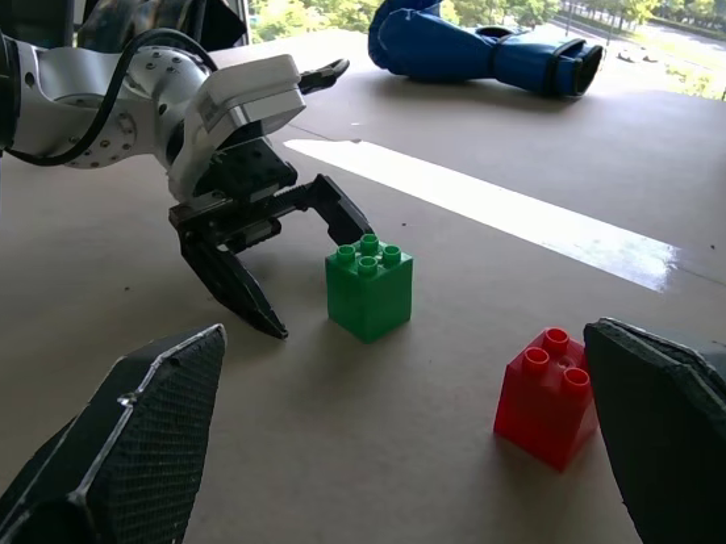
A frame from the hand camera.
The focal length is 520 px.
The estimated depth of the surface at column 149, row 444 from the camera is 7 cm.
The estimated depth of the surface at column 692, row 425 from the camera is 7 cm.
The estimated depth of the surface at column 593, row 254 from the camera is 32 cm.
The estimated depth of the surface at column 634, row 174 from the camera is 42 cm.
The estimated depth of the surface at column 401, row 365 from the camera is 24 cm.
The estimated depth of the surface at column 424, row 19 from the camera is 62 cm.
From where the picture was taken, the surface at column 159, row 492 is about 7 cm away.
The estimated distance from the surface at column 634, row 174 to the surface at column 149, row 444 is 44 cm.
